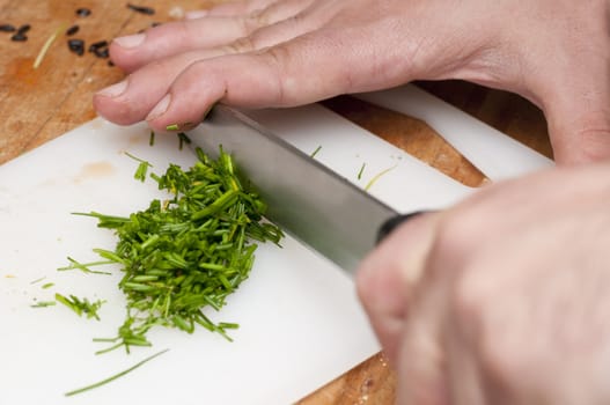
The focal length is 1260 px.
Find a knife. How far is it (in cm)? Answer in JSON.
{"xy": [298, 189], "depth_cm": 65.5}
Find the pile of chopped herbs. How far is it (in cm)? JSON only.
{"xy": [185, 248], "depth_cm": 65.5}
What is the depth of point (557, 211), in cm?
45.3
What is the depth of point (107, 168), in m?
0.730
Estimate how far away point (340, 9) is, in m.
0.755
